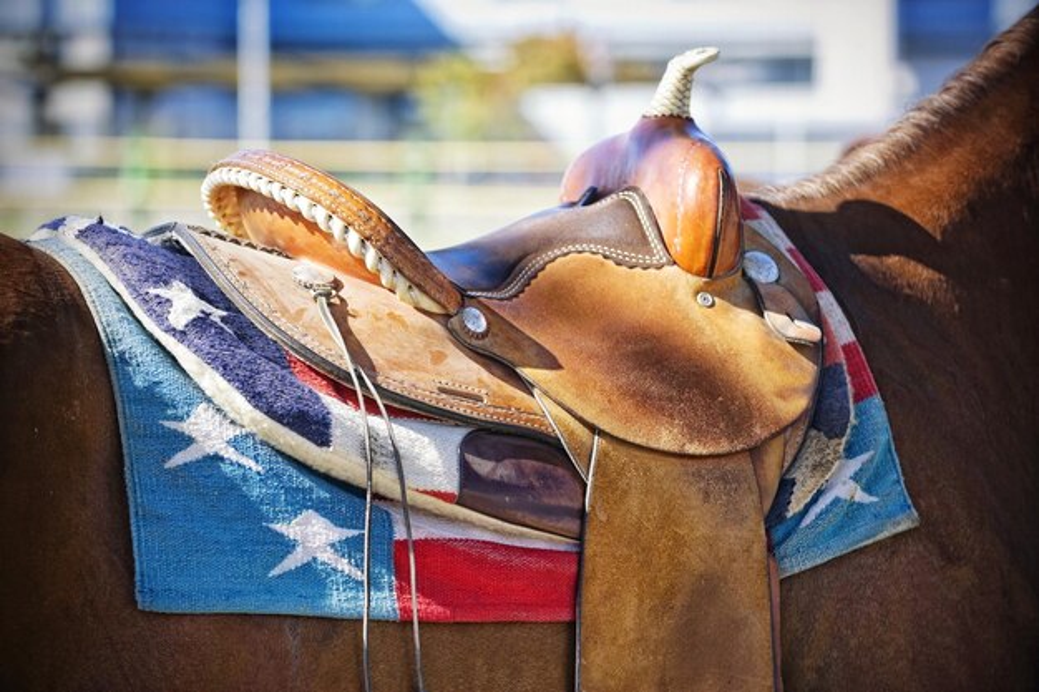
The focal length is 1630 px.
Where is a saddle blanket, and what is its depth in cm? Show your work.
Pixel: (317, 520)
Edge pixels: (125, 433), (908, 526)
Span in pixels = sqrt((908 - 125)^2 + (526 - 433)^2) = 789 px
Physical span ≈ 71.0 cm
Distance from the camera = focal length * physical span / span in pixels = 1630 * 71.0 / 789 = 146.7 cm
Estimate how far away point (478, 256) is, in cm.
175.2
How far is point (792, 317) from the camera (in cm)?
173.1
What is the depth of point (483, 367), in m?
1.584
